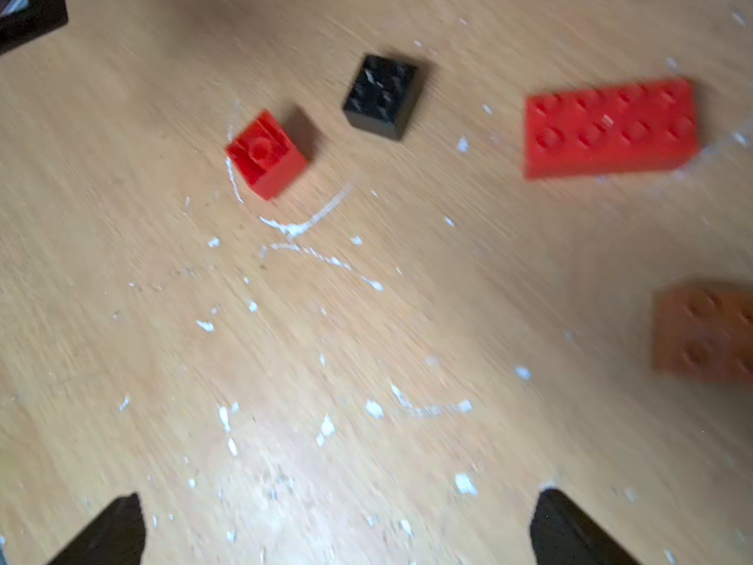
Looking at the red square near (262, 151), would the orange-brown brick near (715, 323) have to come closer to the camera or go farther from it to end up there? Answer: farther
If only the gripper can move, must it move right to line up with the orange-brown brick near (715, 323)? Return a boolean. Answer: true
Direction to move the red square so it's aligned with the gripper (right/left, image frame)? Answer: right
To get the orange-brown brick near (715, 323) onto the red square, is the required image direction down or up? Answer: up
